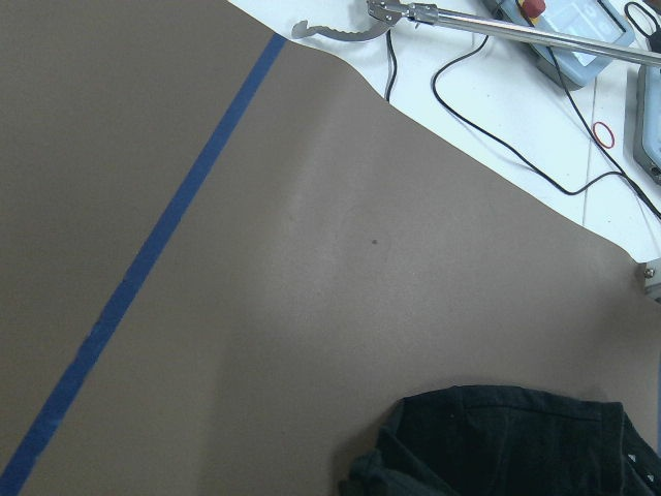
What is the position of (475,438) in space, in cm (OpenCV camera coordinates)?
(9.0, 11.7, 29.9)

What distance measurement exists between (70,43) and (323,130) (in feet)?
0.54

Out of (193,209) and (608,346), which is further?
(608,346)

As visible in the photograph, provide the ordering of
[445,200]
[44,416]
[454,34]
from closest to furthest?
[44,416], [445,200], [454,34]

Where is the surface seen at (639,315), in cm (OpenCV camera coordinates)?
(26.5, 5.6, 41.1)

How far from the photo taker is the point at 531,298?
367 millimetres

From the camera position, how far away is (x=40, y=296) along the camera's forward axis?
23.4cm

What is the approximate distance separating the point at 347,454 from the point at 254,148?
194 mm

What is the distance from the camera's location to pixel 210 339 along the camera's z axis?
0.26 m

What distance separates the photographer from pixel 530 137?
604mm

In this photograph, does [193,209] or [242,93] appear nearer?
[193,209]

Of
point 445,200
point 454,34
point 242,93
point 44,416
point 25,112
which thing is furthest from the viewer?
point 454,34

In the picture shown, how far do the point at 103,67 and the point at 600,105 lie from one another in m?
0.67

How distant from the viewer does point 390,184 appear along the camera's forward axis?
0.35m

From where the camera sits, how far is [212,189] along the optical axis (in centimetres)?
29.0

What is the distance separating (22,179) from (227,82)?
0.14 m

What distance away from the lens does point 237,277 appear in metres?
0.28

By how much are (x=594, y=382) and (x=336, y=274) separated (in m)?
0.22

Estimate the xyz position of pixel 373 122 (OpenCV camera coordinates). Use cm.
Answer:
(3.2, -9.6, 36.1)

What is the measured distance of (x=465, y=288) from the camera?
0.34 metres

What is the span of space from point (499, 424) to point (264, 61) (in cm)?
29.2

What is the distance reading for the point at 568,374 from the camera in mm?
356
